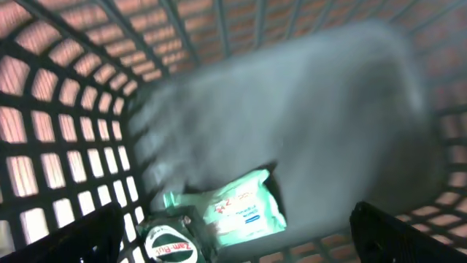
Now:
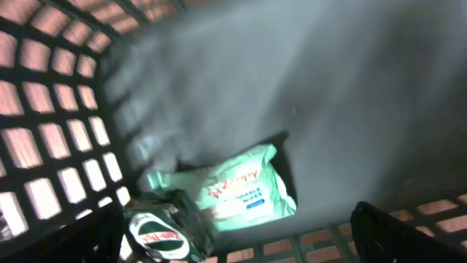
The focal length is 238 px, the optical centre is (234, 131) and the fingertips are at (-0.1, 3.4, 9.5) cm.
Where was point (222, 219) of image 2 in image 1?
[224, 233]
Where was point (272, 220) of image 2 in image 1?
[266, 235]
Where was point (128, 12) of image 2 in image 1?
[157, 67]
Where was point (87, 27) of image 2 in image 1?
[126, 76]
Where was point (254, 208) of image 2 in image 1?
[251, 223]
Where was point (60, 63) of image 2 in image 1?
[102, 103]
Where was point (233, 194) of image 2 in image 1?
[235, 210]
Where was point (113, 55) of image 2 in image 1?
[138, 98]
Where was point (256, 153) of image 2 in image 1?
[253, 176]
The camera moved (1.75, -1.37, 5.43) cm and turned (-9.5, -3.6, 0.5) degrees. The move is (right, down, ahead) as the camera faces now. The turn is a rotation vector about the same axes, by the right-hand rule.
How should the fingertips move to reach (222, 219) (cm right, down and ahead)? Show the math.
Match in image 1: (224, 233)
Lens distortion: small
Corrected for the turn = (224, 233) rotated by (9.5, 3.6, -0.5) degrees = (240, 189)
Parallax in y = 189 - 219 = -30 px
Pixels from centre = 189 - 131 = 58 px
Depth = (focal length * move down - pixels from centre * move ahead) / parallax = (238 * (-1.37) - 58 * 5.43) / (-30) = (-326.06 - 314.94) / (-30) = -641 / (-30) = 21.4 cm
Right of the camera = (x - centre x) * depth / focal length = (222 - 234) * 21.4 / 238 = -1.1 cm
Down from the camera = (y - centre y) * depth / focal length = (219 - 131) * 21.4 / 238 = 7.9 cm
Offset = (right, down, depth) - fingertips = (-1.1, 7.9, 21.4) - (-0.1, 3.4, 9.5) = (-1.0, 4.5, 11.9) cm
Between the fingers? no
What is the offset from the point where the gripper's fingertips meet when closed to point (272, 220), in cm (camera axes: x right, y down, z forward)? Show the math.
Match in image 1: (266, 235)
Lens distortion: small
Corrected for the turn = (266, 235) rotated by (9.5, 3.6, -0.5) degrees = (280, 191)
Parallax in y = 191 - 220 = -29 px
Pixels from centre = 191 - 131 = 60 px
Depth = (focal length * move down - pixels from centre * move ahead) / parallax = (238 * (-1.37) - 60 * 5.43) / (-29) = (-326.06 - 325.8) / (-29) = -651.86 / (-29) = 22.5 cm
Right of the camera = (x - centre x) * depth / focal length = (272 - 234) * 22.5 / 238 = 3.6 cm
Down from the camera = (y - centre y) * depth / focal length = (220 - 131) * 22.5 / 238 = 8.4 cm
Offset = (right, down, depth) - fingertips = (3.6, 8.4, 22.5) - (-0.1, 3.4, 9.5) = (3.7, 5.0, 13.0) cm
Between the fingers? no
